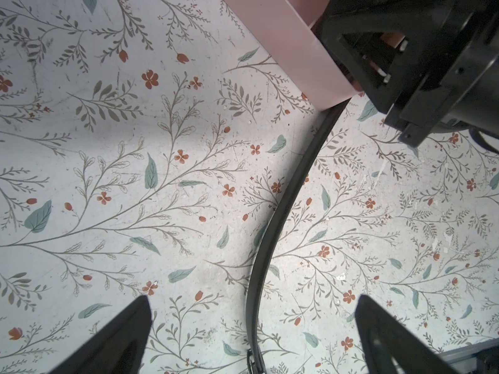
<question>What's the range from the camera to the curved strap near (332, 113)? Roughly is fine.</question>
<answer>25 cm</answer>
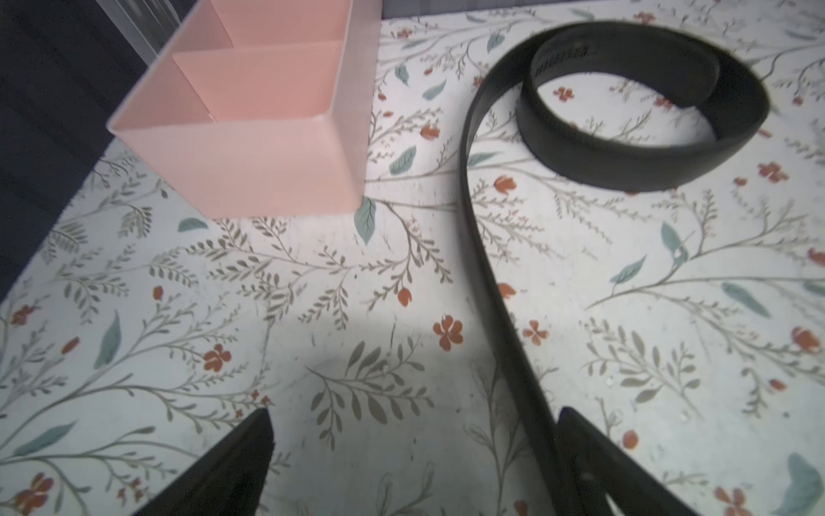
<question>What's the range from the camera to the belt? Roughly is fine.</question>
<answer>22 cm</answer>
